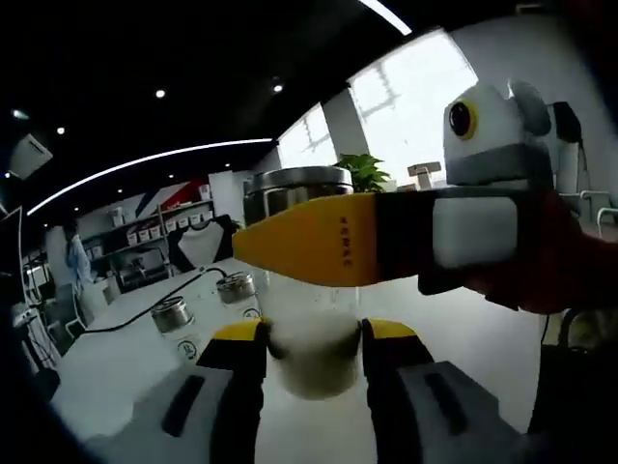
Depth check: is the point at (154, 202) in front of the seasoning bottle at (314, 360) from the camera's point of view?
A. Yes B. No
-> B. No
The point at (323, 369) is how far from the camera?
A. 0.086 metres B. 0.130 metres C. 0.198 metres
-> A. 0.086 metres
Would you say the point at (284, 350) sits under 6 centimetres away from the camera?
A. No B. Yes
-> A. No
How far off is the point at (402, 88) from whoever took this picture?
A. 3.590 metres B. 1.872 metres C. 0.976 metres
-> B. 1.872 metres
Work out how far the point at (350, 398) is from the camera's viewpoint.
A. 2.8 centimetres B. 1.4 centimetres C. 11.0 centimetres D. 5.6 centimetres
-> C. 11.0 centimetres
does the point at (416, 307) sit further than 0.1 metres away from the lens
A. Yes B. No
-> A. Yes
